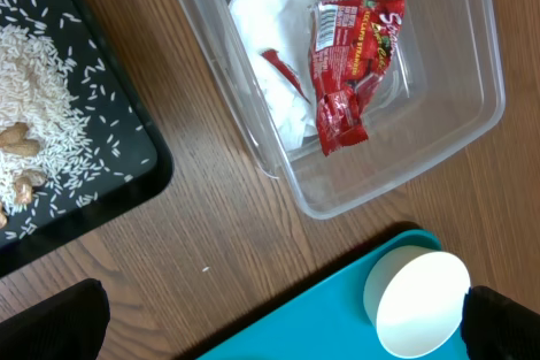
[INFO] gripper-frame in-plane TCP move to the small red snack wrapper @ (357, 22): 5 centimetres right; 5 centimetres up
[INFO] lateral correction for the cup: right
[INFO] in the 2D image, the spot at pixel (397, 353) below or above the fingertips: below
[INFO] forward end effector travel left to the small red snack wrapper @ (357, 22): 22 centimetres
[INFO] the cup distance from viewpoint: 38 centimetres
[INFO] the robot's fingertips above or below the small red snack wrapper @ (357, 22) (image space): below
